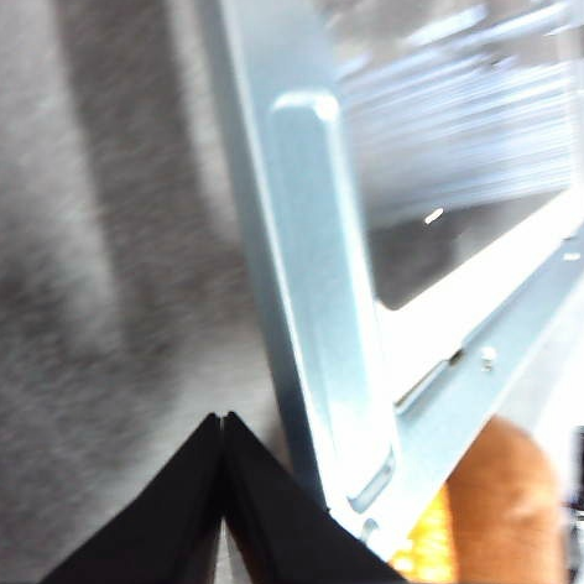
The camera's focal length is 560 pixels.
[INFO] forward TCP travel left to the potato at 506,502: 6 centimeters
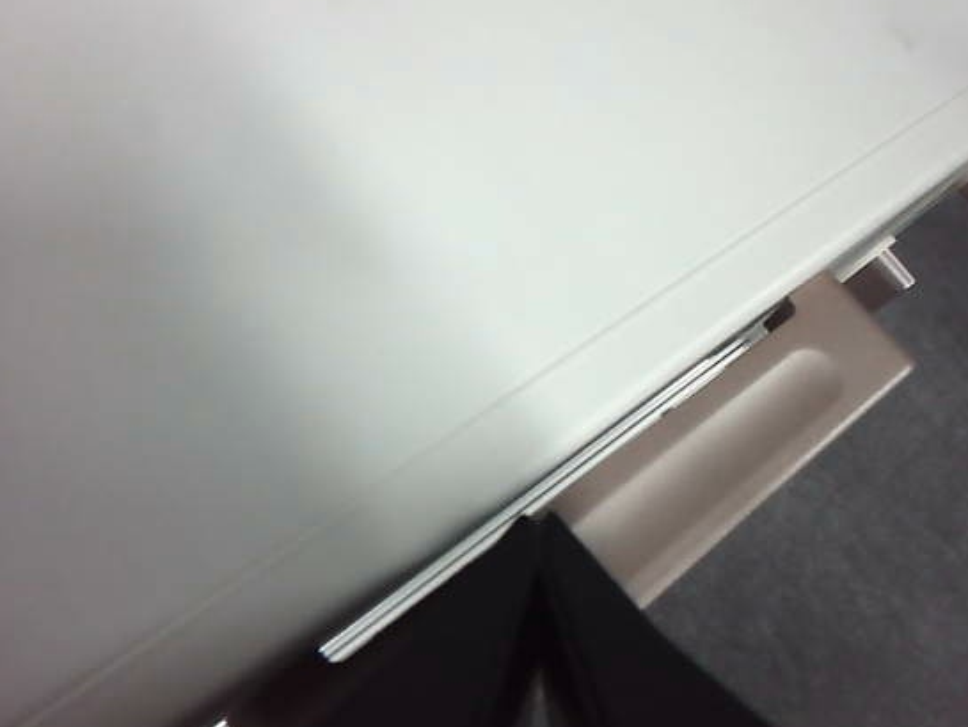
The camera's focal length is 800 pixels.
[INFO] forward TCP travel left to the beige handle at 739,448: 2 centimeters
